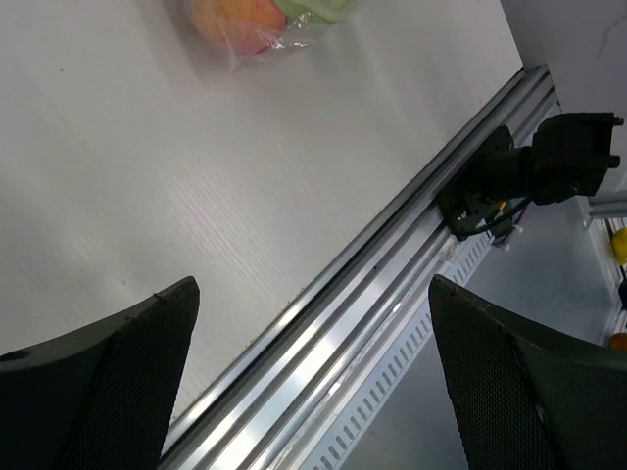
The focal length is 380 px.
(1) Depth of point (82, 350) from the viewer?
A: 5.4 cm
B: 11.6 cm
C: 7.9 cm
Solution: C: 7.9 cm
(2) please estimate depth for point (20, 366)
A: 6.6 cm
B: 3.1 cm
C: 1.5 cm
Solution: A: 6.6 cm
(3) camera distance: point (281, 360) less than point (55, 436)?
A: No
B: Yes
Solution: A: No
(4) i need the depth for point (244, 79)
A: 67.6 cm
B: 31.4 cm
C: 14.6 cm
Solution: B: 31.4 cm
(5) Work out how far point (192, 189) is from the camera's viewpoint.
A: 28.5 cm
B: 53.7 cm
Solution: A: 28.5 cm
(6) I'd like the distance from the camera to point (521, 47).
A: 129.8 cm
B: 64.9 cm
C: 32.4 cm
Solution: B: 64.9 cm
